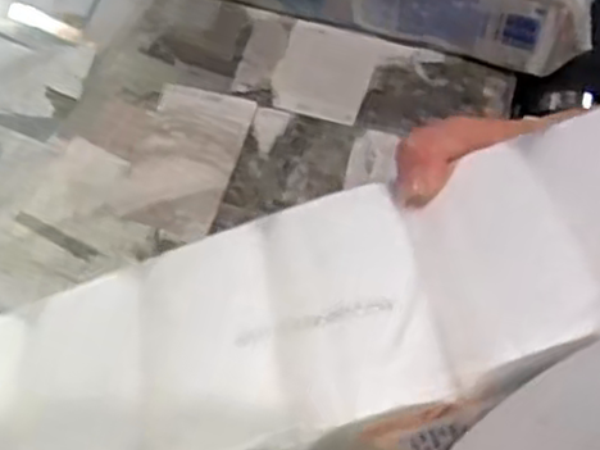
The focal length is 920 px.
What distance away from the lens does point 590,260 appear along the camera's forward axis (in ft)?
1.150

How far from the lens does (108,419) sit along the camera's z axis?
378 millimetres

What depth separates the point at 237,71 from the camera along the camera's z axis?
741mm

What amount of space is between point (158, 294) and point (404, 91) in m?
0.361

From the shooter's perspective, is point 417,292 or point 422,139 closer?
point 417,292

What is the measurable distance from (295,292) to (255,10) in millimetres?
439

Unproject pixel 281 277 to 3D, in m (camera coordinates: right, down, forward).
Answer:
(-0.008, 0.022, 0.396)

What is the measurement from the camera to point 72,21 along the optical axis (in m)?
0.770

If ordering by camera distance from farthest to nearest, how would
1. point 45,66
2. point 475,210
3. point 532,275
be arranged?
1. point 45,66
2. point 475,210
3. point 532,275

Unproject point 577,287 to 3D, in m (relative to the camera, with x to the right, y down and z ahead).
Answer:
(0.101, 0.023, 0.343)

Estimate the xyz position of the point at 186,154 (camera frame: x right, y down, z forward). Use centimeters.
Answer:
(-8.6, -5.4, 69.3)

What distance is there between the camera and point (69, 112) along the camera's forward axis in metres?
0.717

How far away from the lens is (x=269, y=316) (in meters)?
0.376

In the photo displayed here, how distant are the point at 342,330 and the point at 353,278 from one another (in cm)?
3.1

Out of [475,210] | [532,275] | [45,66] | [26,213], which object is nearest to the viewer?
[532,275]

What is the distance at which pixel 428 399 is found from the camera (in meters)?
0.328

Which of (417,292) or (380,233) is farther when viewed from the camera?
(380,233)

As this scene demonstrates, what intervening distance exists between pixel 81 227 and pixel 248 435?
0.355 metres

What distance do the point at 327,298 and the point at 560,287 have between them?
9.1cm

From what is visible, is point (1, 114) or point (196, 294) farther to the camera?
point (1, 114)

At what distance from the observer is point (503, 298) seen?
35.2cm

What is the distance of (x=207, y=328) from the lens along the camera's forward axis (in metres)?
0.387

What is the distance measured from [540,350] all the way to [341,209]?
127 mm
